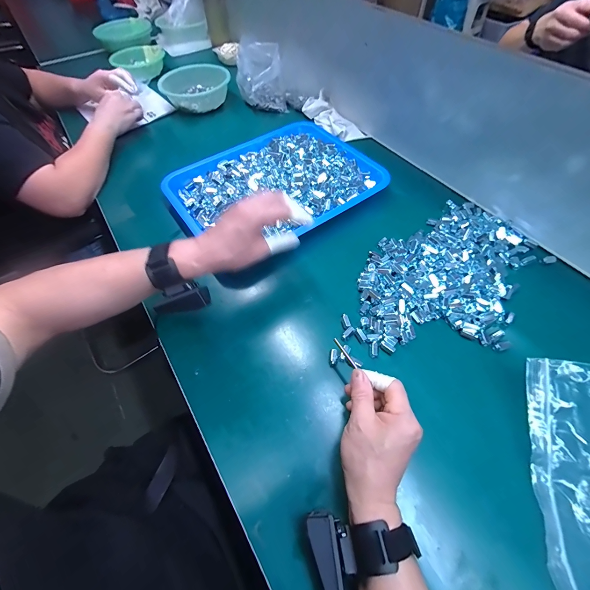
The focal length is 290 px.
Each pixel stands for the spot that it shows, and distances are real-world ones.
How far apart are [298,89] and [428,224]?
20.65 inches

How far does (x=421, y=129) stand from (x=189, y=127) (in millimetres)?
614

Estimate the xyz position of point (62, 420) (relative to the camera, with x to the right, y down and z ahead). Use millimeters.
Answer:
(-784, 422, 977)

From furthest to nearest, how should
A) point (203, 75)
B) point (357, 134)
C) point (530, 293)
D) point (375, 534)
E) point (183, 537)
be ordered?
1. point (203, 75)
2. point (357, 134)
3. point (530, 293)
4. point (183, 537)
5. point (375, 534)

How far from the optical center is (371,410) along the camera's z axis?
0.310 meters

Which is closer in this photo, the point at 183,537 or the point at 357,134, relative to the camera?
the point at 183,537

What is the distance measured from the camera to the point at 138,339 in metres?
1.290

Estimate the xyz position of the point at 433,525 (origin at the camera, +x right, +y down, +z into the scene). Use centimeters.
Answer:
(14.8, 24.5, 30.9)

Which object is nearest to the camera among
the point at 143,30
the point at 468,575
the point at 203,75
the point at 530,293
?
the point at 468,575

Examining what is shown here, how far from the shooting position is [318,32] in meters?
0.687

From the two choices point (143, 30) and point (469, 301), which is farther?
point (143, 30)

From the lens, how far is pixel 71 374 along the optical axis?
41.77 inches

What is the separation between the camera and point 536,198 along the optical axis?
47.5cm

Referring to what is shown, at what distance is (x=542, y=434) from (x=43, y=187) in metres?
0.852

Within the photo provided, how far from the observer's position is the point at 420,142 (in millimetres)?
611

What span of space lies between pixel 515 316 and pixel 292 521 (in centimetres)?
40.4

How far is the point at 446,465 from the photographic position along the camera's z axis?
35.2 centimetres

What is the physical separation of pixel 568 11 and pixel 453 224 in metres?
0.543

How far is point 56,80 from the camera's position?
2.609 ft

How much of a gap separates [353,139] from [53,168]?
63.2 cm

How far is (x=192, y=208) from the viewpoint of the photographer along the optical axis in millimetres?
549

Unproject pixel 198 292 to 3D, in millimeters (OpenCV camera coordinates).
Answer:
(-128, -3, 384)

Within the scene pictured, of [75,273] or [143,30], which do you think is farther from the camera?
[143,30]
